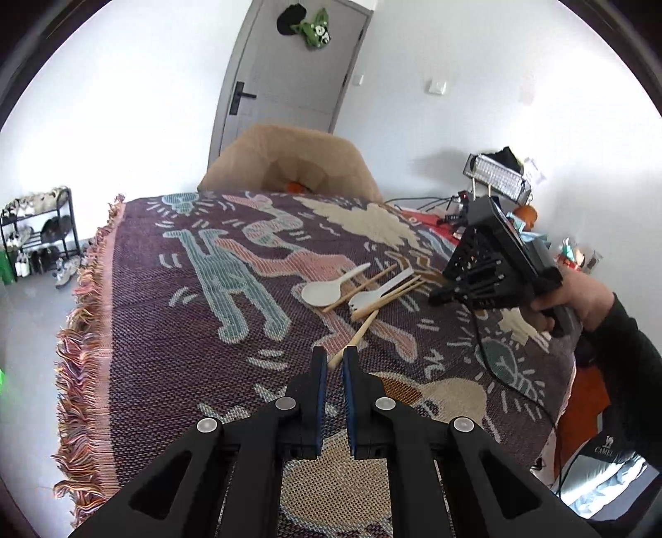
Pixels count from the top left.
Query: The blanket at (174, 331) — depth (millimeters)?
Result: 185 mm
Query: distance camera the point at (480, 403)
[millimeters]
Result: 211 mm
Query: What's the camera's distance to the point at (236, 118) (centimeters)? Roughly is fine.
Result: 127 cm
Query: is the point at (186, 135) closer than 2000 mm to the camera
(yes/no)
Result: yes
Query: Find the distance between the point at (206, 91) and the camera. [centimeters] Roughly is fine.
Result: 104 cm
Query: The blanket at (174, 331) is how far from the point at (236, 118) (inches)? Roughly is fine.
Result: 64 in
